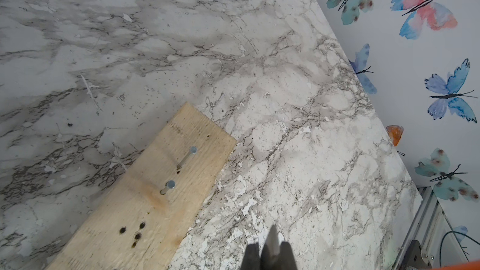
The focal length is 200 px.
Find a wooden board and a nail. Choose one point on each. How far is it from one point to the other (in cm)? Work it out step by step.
Wooden board: pixel (100, 250), depth ≈ 17.3 cm
Nail: pixel (193, 148), depth ≈ 23.9 cm
Difference across the image ≈ 9.6 cm
Depth difference = 23.9 - 17.3 = 6.6 cm
Total distance = √(difference across the image² + depth difference²) = √(9.6² + 6.6²) = 11.6 cm
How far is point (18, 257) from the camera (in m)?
0.17
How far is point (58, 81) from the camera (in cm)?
22.3
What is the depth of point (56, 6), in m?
0.24
